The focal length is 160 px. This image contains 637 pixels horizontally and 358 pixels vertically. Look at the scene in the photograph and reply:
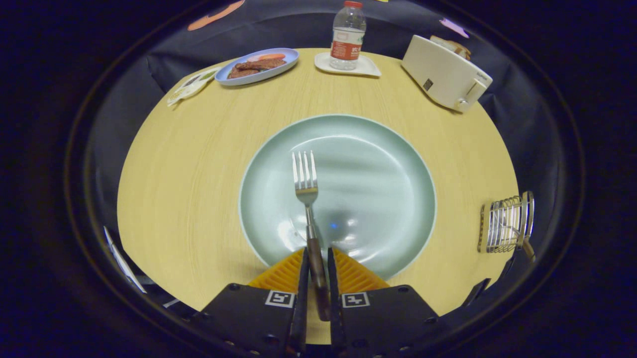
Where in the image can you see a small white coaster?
(368, 67)

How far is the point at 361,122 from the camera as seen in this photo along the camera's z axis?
7.26 inches

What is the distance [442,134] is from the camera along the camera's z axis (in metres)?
0.216

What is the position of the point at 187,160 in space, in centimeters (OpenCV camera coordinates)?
(-21.4, -4.1, 18.1)

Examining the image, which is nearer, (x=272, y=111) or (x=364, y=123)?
(x=364, y=123)

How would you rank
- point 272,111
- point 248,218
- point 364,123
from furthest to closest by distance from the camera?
point 272,111
point 364,123
point 248,218

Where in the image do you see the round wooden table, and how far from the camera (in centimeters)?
(188, 174), 17.4 centimeters

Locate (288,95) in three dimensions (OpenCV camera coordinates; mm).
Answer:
(-60, -173, 232)

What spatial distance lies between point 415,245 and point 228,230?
8.17 inches

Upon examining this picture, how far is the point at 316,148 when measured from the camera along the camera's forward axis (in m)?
0.186

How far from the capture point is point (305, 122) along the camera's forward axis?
17.5 cm

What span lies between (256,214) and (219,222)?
58 millimetres

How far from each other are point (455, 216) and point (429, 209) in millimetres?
75

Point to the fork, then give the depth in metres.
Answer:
(307, 209), 0.158 metres

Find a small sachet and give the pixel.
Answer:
(191,84)

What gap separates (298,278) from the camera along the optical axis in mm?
91

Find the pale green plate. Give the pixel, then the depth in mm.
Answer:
[378,149], 188 mm

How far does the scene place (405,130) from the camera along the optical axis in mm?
213

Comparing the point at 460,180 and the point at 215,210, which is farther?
the point at 460,180

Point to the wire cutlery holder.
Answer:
[506, 223]

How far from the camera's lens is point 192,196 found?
0.534 feet

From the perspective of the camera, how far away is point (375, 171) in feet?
0.586

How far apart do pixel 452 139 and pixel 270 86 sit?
0.367 meters
